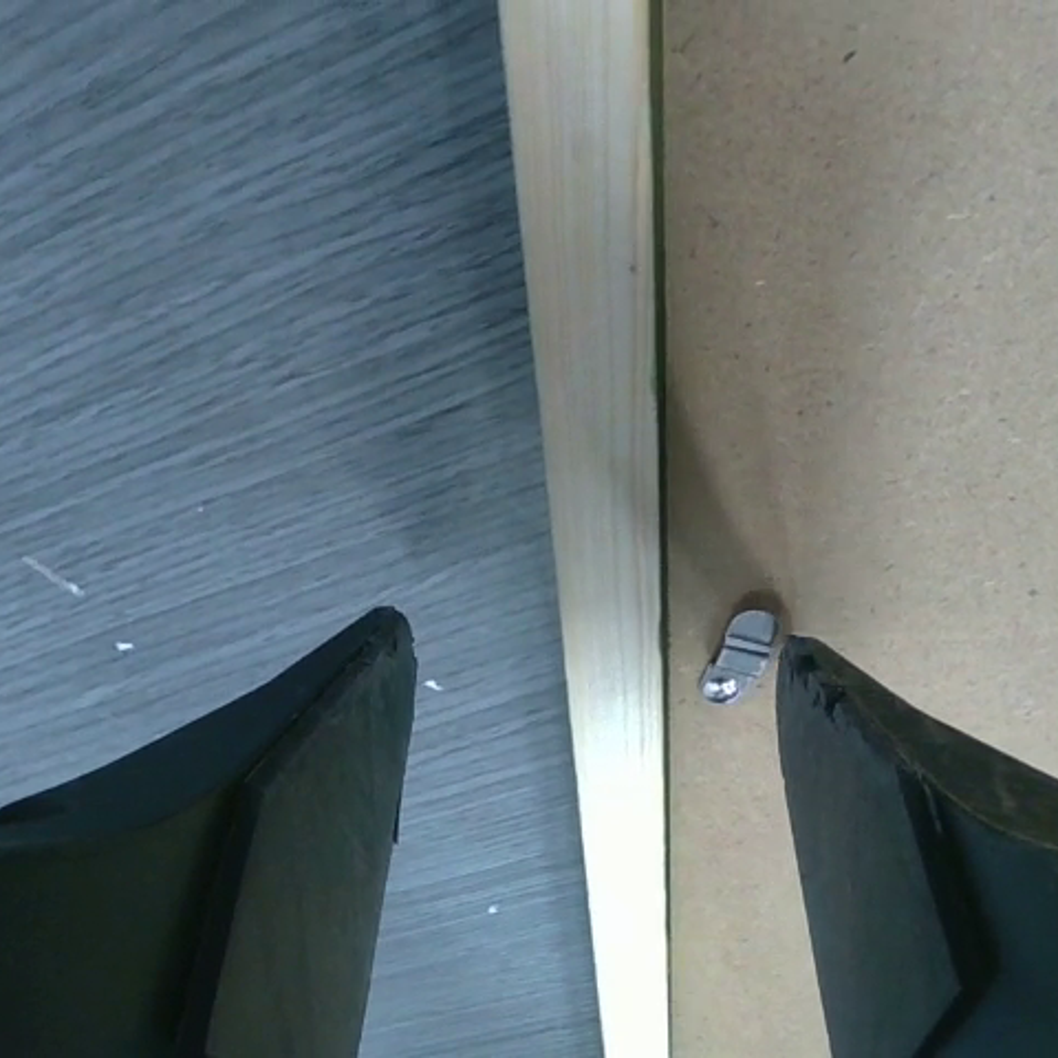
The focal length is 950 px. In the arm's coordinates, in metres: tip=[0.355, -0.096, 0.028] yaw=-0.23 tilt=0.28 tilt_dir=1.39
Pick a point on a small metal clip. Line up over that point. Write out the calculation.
Small metal clip: pixel (741, 660)
Spot straight below the gripper: (595, 627)
Gap right in the image ≈ 0.024 m
Gap up in the image ≈ -0.011 m
Image right, in the arm's axes = (cos(yaw), sin(yaw)) = (cos(-0.23), sin(-0.23)) = (0.974, -0.228)
Image up, in the arm's axes = (-sin(yaw), cos(yaw)) = (0.228, 0.974)
Move = gap right × image right + gap up × image up = 0.024 × (0.974, -0.228) + (-0.011) × (0.228, 0.974) = (0.021, -0.016) m
Target = tip + move = (0.355, -0.096) + (0.021, -0.016) = (0.376, -0.112) m
Distance to move = √(0.021² + (-0.016)²) = 0.026 m
Lined up already (within 0.02 m)? 0.026 ≥ 0.02, so no
